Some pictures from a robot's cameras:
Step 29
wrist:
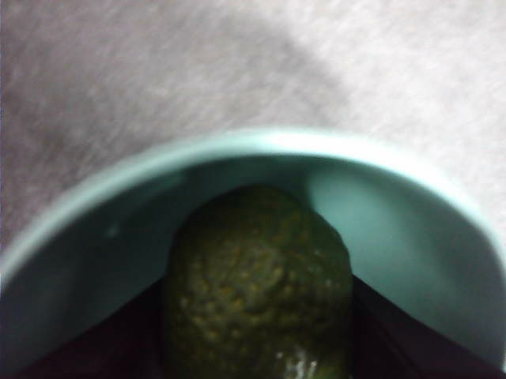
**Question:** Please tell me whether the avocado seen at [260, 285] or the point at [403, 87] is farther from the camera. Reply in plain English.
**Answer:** The point at [403, 87] sits farther back.

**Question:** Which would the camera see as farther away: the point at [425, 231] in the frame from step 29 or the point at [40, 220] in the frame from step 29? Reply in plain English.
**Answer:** I'd go with the point at [425, 231] in the frame from step 29.

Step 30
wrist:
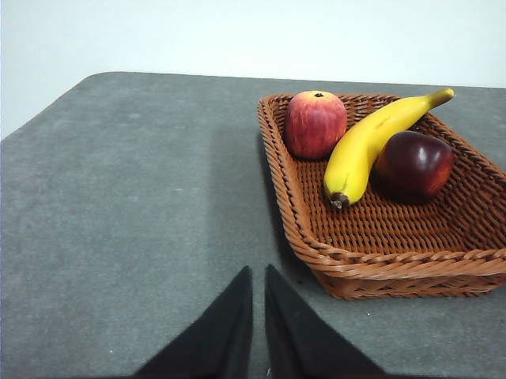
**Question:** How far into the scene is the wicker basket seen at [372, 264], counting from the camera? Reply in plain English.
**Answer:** Estimated at 21.2 cm.

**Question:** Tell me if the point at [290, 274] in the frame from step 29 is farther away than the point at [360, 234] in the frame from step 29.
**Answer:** No

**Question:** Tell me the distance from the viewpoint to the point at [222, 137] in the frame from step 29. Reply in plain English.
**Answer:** Looks like 12.0 cm.

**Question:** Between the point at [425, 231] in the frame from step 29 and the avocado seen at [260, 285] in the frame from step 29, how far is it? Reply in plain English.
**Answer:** Approximately 9.8 cm.

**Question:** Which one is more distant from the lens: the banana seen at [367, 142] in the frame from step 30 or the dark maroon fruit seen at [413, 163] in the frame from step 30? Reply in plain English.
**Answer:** The banana is the farther one.

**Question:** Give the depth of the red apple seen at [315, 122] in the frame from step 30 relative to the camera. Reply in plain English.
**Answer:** About 37.7 cm from the camera.

